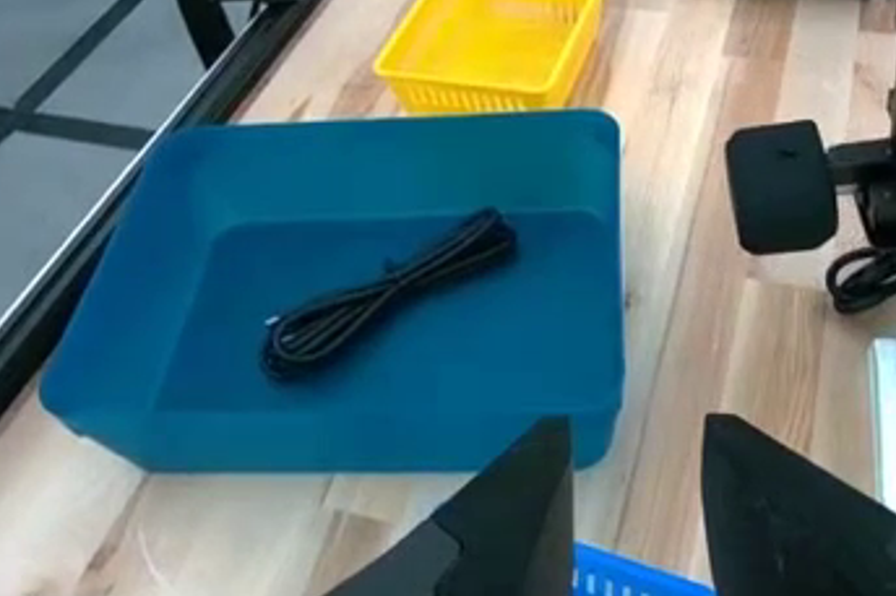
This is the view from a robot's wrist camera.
### Planning a pinch grasp on the blue basket near <277, 209>: how wide is it? Tell me briefly.
I'd say 10.4 inches.

### Of the yellow basket near <485, 53> and the blue basket near <277, 209>, which is a longer way from the camera? Tell me briefly.
The farther one is the yellow basket.

### What's the distance between the yellow basket near <485, 53> and the blue basket near <277, 209>? Tell me briefly.
Somewhere around 7.8 inches.

